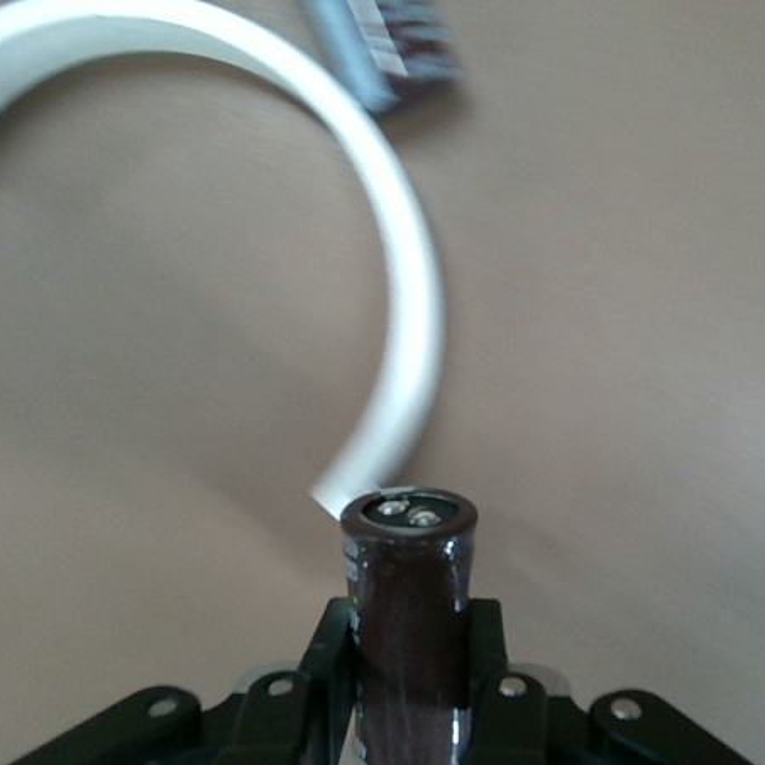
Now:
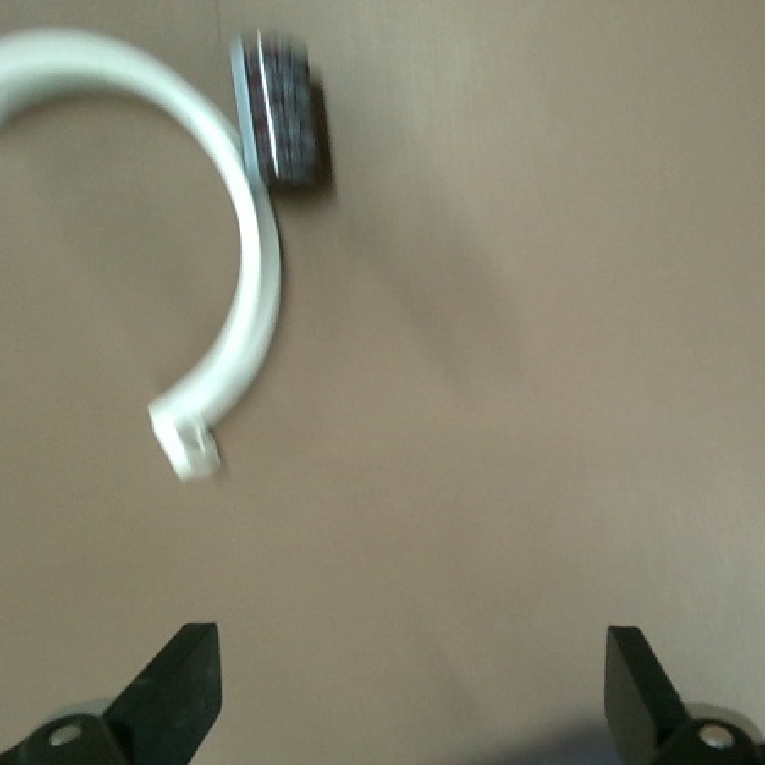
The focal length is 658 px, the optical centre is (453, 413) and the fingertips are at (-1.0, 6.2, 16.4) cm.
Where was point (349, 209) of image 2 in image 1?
[493, 120]
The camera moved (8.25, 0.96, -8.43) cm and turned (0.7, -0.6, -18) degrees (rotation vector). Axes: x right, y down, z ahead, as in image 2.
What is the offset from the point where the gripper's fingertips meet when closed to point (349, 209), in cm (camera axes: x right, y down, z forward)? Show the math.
Same point in image 1: (493, 120)
Lens distortion: small
With the camera's turn undone = (493, 120) rotated by (-0.7, 0.6, 18) degrees = (587, 157)
Parallax in x = 587 − 349 = 238 px
Pixels from centre = 587 − 453 = 134 px
Depth = (focal length × move right − pixels from centre × move ahead) / parallax = (658 × 8.25 − 134 × (-8.43)) / 238 = (5428.5 − (-1129.62)) / 238 = 6558.12 / 238 = 27.6 cm
Right of the camera = (x − centre x) × depth / focal length = (349 − 453) × 27.6 / 658 = -4.4 cm
Down from the camera = (y − centre y) × depth / focal length = (209 − 413) × 27.6 / 658 = -8.6 cm
Offset = (right, down, depth) − fingertips = (-4.4, -8.6, 27.6) − (-1.0, 6.2, 16.4) = (-3.4, -14.8, 11.2) cm
Would the fingertips close on that exact spot? no
